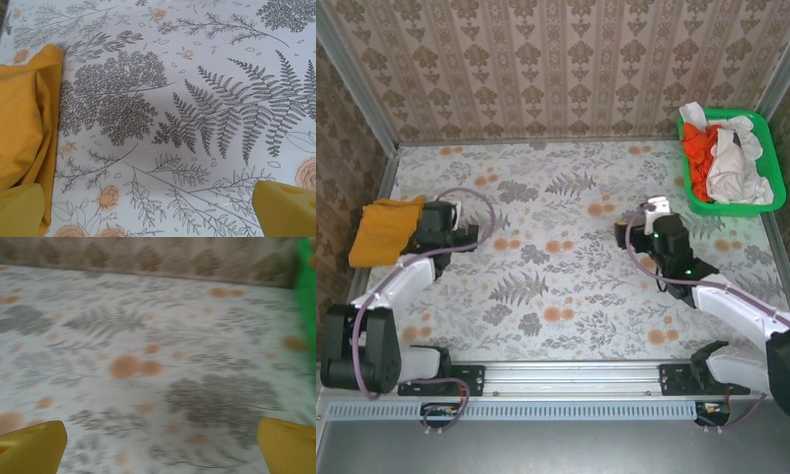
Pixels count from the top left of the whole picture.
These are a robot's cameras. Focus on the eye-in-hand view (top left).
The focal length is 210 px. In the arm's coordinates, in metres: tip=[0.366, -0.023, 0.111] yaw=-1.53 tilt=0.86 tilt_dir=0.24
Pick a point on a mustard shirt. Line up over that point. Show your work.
Mustard shirt: at (7, 126)
Where the gripper would land: (173, 195)
Error right in the picture ≈ -0.146 m
Error up in the picture ≈ 0.062 m
Picture right, in the arm's axes = (cos(yaw), sin(yaw)) = (cos(-1.53), sin(-1.53)) = (0.041, -0.999)
Picture up, in the arm's axes = (-sin(yaw), cos(yaw)) = (0.999, 0.041)
Move = error right · picture right + error up · picture up = -0.146 · (0.041, -0.999) + 0.062 · (0.999, 0.041) = (0.056, 0.148) m
Target = tip + move = (0.366, -0.023) + (0.056, 0.148) = (0.422, 0.125) m
Length of the move = √(0.056² + 0.148²) = 0.158 m
Lined up already (within 0.02 m)? 0.158 ≥ 0.02, so no
